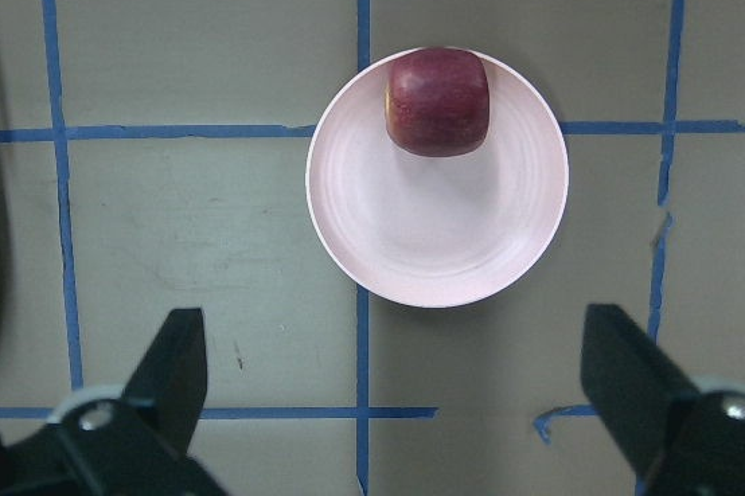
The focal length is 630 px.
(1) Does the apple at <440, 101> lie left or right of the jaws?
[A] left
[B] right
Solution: [B]
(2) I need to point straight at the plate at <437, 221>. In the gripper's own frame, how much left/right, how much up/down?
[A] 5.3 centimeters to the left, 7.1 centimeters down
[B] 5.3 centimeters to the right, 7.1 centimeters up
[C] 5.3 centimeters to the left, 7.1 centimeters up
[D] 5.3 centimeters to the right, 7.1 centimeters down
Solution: [D]
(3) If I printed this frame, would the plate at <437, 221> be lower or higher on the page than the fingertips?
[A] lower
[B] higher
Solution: [B]
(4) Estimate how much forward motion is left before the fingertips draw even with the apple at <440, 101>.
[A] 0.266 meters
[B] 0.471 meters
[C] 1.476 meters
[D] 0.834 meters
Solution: [A]
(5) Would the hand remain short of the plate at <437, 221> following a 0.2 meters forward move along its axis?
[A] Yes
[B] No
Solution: [A]
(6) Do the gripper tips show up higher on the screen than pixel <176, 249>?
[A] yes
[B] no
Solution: [B]
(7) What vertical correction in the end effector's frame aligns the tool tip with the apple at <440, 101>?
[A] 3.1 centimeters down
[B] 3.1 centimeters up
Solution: [B]
